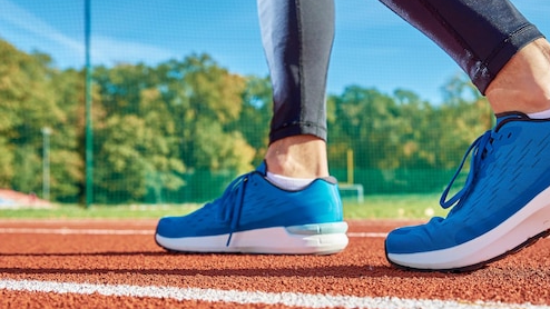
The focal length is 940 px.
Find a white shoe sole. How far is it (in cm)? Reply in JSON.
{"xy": [549, 210], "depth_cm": 88.3}
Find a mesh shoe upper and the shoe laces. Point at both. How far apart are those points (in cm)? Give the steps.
Mesh shoe upper: pixel (521, 167), depth ~ 89.5 cm
Shoe laces: pixel (474, 168), depth ~ 95.4 cm
Gap across the image ~ 3.6 cm
Depth gap = 95.4 - 89.5 = 5.9 cm
Total distance = sqrt(gap across the image**2 + depth gap**2) = sqrt(3.6**2 + 5.9**2) = 6.9 cm
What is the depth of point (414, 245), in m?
0.959
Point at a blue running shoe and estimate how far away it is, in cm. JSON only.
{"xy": [534, 182], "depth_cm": 88.4}
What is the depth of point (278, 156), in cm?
118.5
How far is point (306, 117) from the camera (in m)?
1.171
